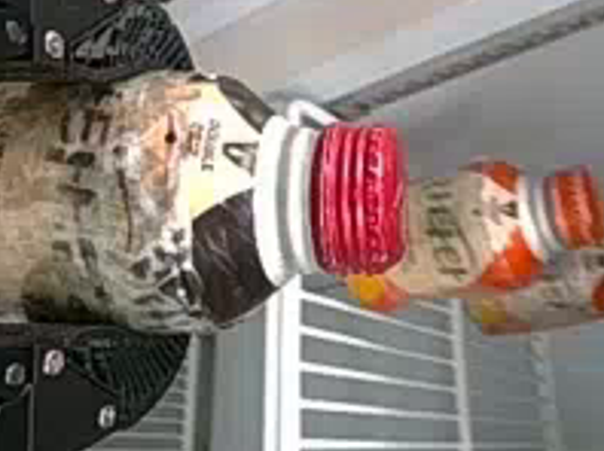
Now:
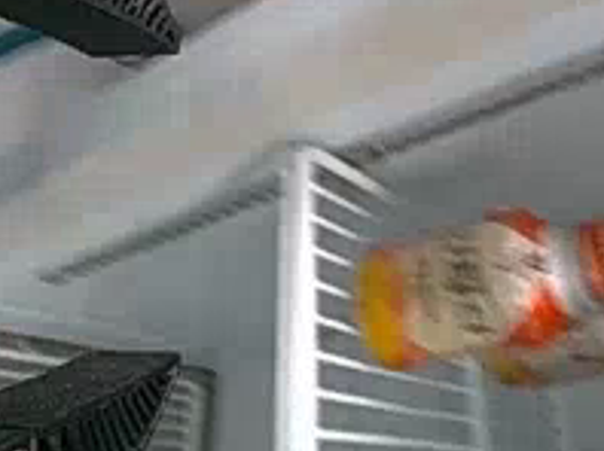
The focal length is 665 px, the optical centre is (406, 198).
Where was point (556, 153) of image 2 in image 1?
[538, 108]
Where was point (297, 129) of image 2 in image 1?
[289, 81]
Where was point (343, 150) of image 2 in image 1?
[331, 103]
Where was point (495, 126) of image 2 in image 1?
[478, 80]
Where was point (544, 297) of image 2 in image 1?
[515, 242]
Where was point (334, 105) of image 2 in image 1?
[322, 57]
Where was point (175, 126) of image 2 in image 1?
hidden
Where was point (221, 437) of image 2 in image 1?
[220, 385]
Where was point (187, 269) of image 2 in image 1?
hidden
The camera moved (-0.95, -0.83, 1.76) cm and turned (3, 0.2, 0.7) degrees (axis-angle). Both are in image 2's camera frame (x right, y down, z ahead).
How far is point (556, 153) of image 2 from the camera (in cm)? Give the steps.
In image 1: (538, 108)
Lens distortion: small
Corrected for the turn = (538, 108) rotated by (-3, -0.2, -0.7) degrees = (534, 142)
Disparity in x = 534 - 556 = -22 px
Pixels from centre = 534 - 406 = 128 px
Depth = (focal length · move right - pixels from centre · move ahead) / disparity = (665 · (-0.95) - 128 · 1.76) / (-22) = (-631.75 - 225.28) / (-22) = -857.03 / (-22) = 39.0 cm
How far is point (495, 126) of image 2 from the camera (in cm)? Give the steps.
In image 1: (478, 80)
Lens distortion: small
Corrected for the turn = (478, 80) rotated by (-3, -0.2, -0.7) degrees = (474, 115)
Disparity in x = 474 - 495 = -21 px
Pixels from centre = 474 - 406 = 68 px
Depth = (focal length · move right - pixels from centre · move ahead) / disparity = (665 · (-0.95) - 68 · 1.76) / (-21) = (-631.75 - 119.68) / (-21) = -751.43 / (-21) = 35.8 cm
